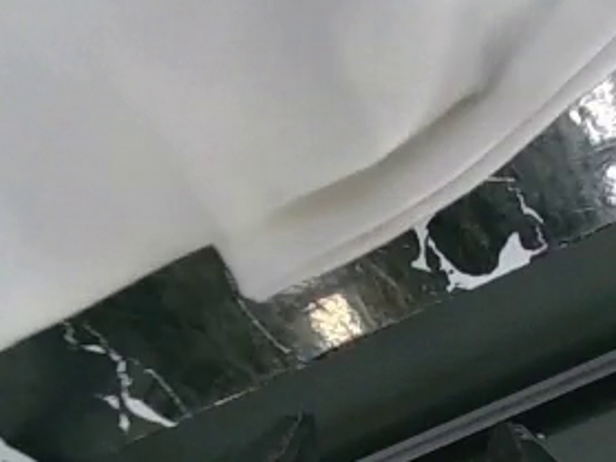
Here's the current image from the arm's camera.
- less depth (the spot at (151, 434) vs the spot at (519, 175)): spot at (519, 175)
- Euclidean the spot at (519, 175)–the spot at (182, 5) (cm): 7.3
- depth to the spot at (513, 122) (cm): 16.5
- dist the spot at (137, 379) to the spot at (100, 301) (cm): 2.0
